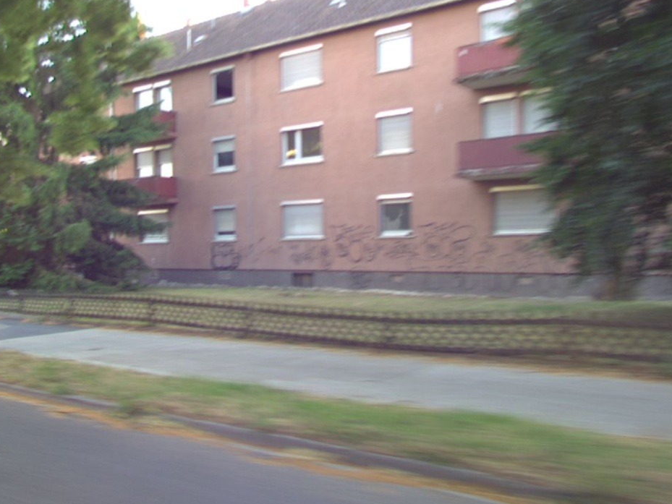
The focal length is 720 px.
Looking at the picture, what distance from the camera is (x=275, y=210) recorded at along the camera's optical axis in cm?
2743

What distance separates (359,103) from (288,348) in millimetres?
15985

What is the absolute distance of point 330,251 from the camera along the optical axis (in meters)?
26.1

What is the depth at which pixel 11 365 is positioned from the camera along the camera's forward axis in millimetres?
9091

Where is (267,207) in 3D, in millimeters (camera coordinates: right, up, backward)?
(-2668, 1645, -27651)

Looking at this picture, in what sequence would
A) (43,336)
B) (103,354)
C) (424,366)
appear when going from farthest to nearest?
(43,336) > (103,354) > (424,366)

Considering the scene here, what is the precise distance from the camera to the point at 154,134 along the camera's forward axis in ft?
89.7

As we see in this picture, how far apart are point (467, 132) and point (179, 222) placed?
1307cm

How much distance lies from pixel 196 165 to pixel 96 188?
5182 millimetres

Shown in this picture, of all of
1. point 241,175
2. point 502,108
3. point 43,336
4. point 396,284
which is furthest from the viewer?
point 241,175

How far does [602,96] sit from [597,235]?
7.14 feet

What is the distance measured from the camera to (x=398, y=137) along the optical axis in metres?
24.8

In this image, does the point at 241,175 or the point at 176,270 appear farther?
the point at 176,270

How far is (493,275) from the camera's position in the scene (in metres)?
23.0

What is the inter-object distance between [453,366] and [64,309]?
11.6 m

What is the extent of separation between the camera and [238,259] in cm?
2853

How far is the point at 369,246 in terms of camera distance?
82.8ft

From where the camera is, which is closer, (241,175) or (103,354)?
(103,354)

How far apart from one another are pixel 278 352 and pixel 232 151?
1943cm

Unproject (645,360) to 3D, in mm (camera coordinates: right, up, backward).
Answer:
(3461, -1196, -8760)

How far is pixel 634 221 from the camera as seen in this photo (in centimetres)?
1183

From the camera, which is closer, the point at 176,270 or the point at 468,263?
the point at 468,263

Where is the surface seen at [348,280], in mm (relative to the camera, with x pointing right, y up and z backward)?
(388, -966, -25781)
